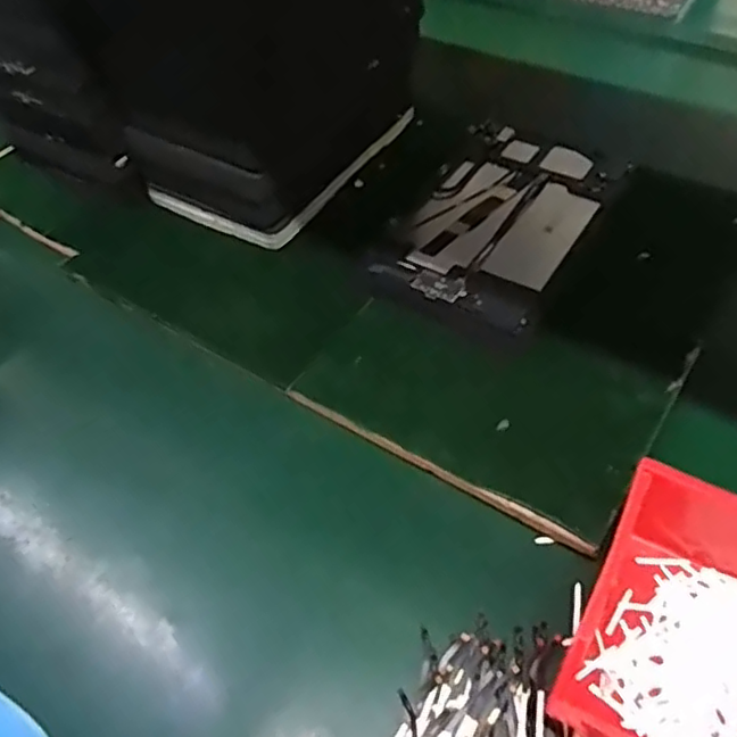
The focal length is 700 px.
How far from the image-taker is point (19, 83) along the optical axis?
607mm

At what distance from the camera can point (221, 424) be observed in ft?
2.04

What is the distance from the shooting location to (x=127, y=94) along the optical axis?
1.960 ft

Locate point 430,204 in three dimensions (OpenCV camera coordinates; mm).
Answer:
(54, -144, 611)

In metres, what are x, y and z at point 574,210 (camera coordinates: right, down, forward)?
(0.174, -0.133, 0.588)

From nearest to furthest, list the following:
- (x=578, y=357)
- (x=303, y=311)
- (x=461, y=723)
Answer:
1. (x=461, y=723)
2. (x=578, y=357)
3. (x=303, y=311)

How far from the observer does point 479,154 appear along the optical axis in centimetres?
64.9

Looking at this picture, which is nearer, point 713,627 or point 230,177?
point 713,627

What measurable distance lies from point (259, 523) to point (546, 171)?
0.41m

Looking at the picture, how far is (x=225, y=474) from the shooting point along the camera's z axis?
64.4 centimetres

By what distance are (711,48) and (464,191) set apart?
0.48 metres

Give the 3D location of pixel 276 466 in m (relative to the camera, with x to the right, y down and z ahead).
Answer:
(-0.084, 0.090, 0.637)

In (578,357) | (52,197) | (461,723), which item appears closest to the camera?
(461,723)

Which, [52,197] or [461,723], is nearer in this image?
[461,723]

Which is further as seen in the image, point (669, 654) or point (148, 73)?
point (148, 73)

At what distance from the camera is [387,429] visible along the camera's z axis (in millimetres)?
499

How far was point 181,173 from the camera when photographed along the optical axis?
619mm

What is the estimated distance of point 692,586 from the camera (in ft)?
1.35

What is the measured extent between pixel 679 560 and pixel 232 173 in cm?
44.3

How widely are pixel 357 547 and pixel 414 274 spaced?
0.26 metres

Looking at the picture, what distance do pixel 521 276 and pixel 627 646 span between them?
10.68 inches

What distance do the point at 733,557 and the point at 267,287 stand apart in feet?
1.29

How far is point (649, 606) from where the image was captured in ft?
1.33
